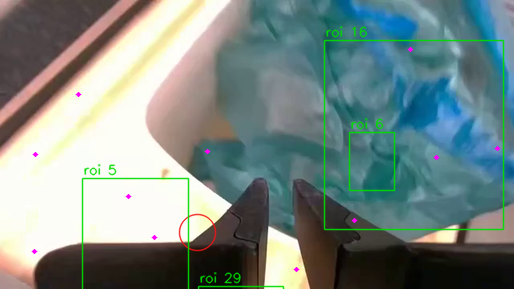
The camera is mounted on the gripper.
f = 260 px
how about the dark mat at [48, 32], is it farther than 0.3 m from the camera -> yep
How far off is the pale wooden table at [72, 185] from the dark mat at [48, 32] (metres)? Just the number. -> 0.523
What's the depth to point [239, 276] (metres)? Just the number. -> 0.037
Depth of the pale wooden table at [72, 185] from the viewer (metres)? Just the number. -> 0.390
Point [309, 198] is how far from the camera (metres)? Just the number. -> 0.085
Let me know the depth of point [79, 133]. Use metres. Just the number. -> 0.416
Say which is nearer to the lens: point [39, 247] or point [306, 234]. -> point [306, 234]
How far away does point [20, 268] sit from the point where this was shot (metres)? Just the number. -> 0.347
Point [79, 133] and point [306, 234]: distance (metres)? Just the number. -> 0.452
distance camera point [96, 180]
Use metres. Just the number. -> 0.398
